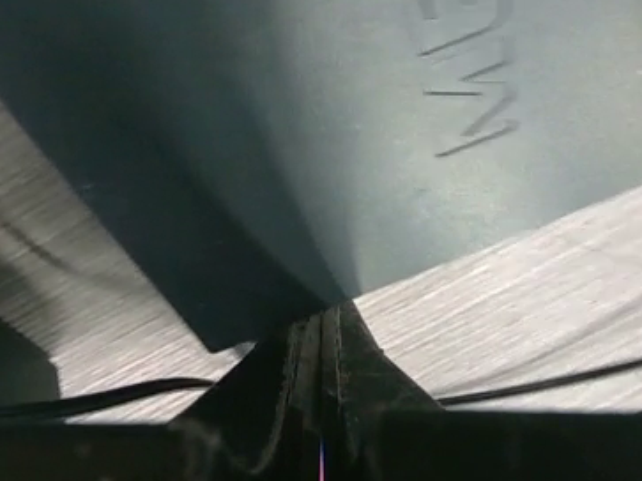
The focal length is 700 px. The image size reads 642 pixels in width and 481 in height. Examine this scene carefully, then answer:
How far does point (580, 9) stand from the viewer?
0.264 feet

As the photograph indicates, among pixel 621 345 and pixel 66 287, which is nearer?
pixel 66 287

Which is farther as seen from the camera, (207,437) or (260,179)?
(260,179)

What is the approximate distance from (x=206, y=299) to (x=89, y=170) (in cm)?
2.9

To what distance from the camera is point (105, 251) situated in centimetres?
12.5

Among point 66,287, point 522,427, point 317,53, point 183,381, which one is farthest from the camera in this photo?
point 183,381

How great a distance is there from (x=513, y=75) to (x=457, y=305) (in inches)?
3.81

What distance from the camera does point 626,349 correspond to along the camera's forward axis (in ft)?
0.748

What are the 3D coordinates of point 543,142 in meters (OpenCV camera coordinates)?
(0.031, -0.014, 0.096)

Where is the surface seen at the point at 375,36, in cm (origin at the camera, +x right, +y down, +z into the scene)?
(0.6, -2.3, 7.6)

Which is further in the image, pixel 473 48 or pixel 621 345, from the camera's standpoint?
pixel 621 345

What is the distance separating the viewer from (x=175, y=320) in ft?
0.481

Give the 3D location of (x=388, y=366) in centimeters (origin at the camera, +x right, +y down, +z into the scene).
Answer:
(1.0, 1.8, 10.0)

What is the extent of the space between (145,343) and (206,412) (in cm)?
7.1

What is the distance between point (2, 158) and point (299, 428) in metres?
0.062

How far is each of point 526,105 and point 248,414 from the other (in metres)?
0.053

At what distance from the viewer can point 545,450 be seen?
0.110ft

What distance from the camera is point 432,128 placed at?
0.089 metres

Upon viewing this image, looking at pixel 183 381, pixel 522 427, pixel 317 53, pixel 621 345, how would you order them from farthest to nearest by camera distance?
pixel 621 345 → pixel 183 381 → pixel 317 53 → pixel 522 427

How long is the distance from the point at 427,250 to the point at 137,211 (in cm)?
4.5

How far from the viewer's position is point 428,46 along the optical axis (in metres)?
0.079

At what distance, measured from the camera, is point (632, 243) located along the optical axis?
17.7cm

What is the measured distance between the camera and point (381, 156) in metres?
0.090
